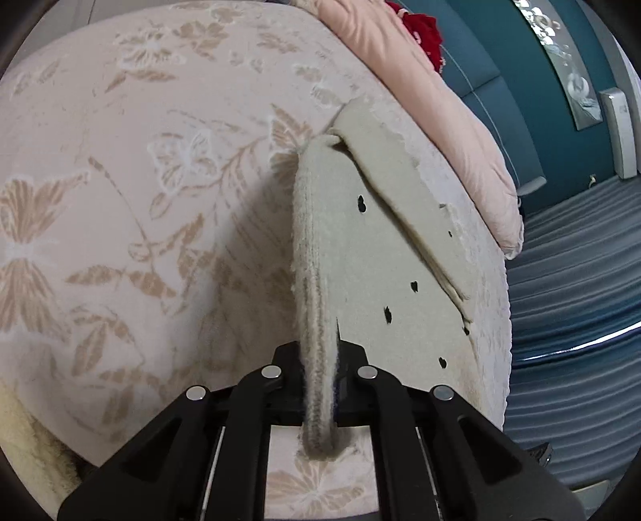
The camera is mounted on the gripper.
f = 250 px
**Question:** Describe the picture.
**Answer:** A black two-fingered gripper is at a cream cloth item with dark buttons lying on a floral-patterned bed, with a teal wall and grey-blue curtains beyond.

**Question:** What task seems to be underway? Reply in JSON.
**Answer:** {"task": "folding or handling a cream garment on a bed"}

**Question:** What is the depth value of pixel x=396, y=229?
**Answer:** Its depth is about 352 millimeters.

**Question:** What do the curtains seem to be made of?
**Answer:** They seem to be made of a smooth, slightly shiny fabric.

**Question:** Please give distance of the bed cover at x=120, y=160 from the spot at x=381, y=261.
**Answer:** Estimated: 295 millimeters.

